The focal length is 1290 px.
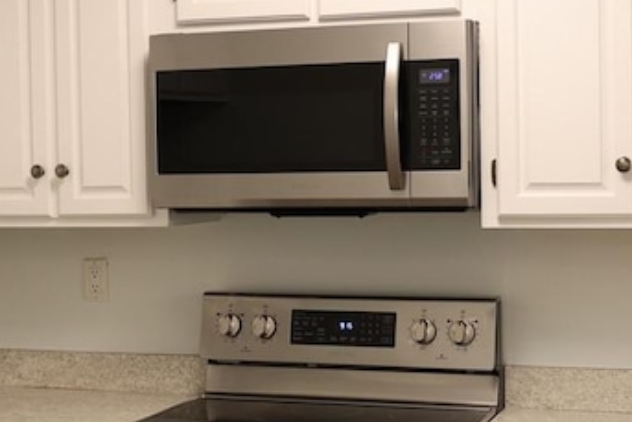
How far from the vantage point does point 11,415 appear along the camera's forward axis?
3.07m

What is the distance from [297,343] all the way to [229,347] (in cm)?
18

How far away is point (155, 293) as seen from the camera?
3418mm

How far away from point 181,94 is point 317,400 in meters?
0.82

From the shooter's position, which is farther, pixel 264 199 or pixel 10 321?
pixel 10 321

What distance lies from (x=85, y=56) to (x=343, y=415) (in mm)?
1044

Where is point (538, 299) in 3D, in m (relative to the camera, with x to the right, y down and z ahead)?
(0.53, 0.21, 3.09)

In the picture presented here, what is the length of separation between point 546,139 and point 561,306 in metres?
0.52

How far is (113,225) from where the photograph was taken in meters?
3.09

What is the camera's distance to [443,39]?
2732 mm

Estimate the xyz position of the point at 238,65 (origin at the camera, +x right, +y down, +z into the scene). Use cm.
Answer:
(-17, -33, 290)

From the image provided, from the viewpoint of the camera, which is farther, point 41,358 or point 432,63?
point 41,358

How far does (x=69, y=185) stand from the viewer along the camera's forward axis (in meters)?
3.11

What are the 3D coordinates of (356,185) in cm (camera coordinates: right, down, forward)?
(9, -6, 281)

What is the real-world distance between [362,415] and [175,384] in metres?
0.62

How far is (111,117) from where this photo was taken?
3.06 metres

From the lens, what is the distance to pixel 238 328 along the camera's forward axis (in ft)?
10.6

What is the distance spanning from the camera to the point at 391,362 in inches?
122

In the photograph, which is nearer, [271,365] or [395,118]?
[395,118]

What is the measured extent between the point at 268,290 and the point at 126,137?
56 centimetres

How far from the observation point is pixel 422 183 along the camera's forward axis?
2755 millimetres
